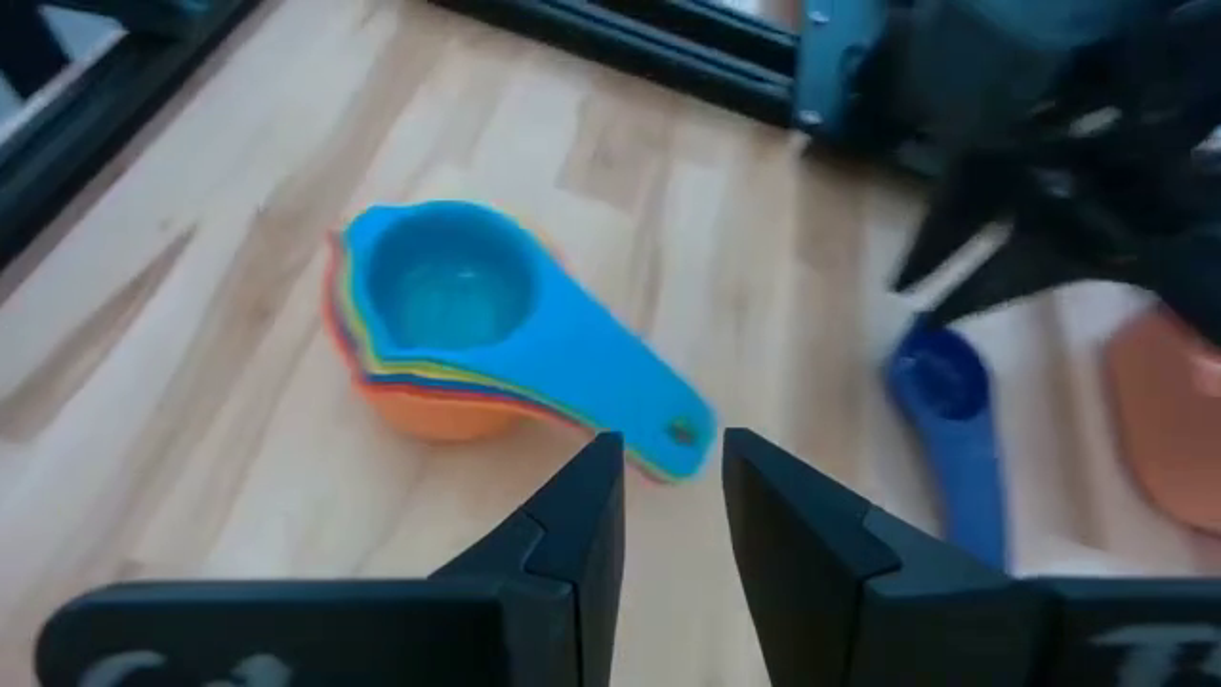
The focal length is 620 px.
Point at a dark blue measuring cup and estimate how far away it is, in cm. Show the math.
Pixel: (939, 384)
Endpoints: (915, 321), (1006, 558)
Apparent span = sqrt((1006 - 915)^2 + (558 - 321)^2) = 254 px
Physical span: about 11.5 cm
Depth = focal length * physical span / apparent span = 620 * 11.5 / 254 = 28.1 cm
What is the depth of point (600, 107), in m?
0.364
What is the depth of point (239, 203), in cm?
27.1
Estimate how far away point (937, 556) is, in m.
0.062
